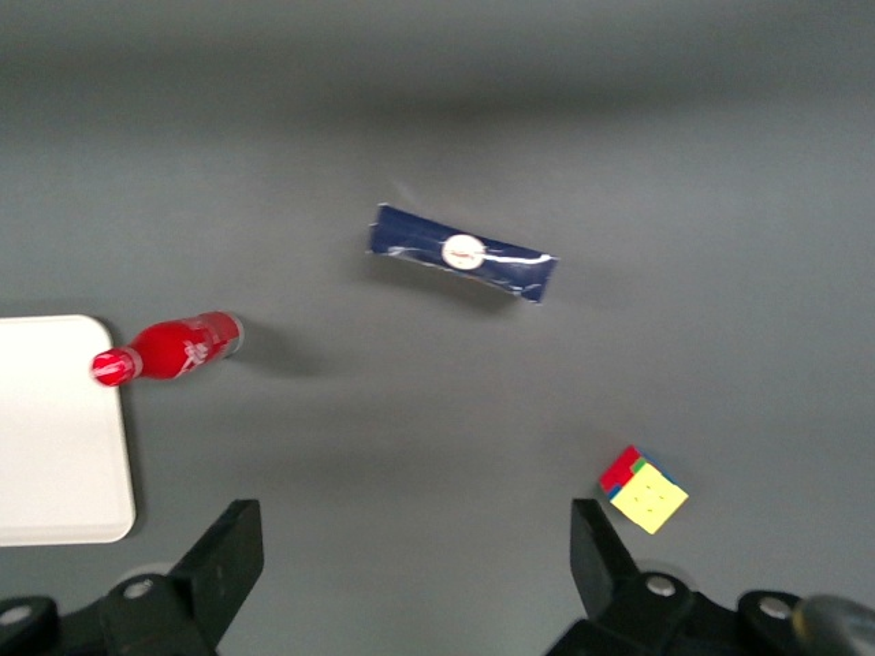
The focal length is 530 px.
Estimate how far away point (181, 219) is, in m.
0.572
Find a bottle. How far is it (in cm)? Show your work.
Position in the image: (168, 349)
Edge pixels: (158, 324), (175, 376)
Size in pixels = √((175 − 158)² + (376 − 324)²) = 55 px
Real size ≈ 4.9 cm
Distance = focal length × real size / size in pixels = 530 × 4.9 / 55 = 47.2 cm
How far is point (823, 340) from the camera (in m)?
0.570
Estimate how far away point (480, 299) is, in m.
0.574
